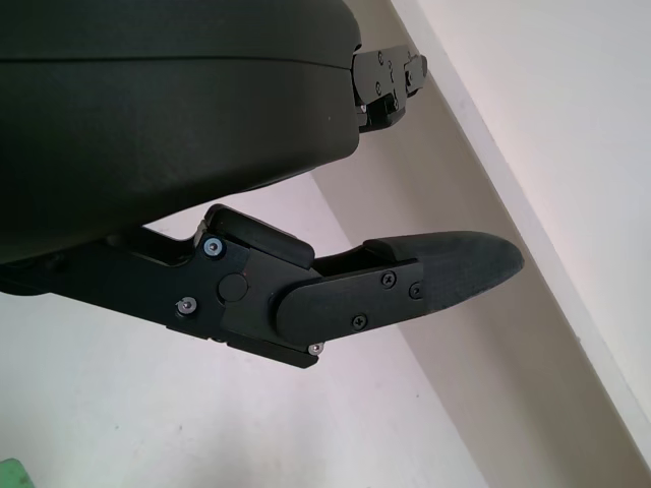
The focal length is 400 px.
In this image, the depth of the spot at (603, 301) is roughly 549 millimetres.
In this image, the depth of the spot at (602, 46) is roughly 440 millimetres.
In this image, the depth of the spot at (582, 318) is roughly 510 millimetres.
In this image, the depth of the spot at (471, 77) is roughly 461 millimetres.
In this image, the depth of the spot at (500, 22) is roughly 445 millimetres.
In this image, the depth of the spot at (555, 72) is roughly 453 millimetres.
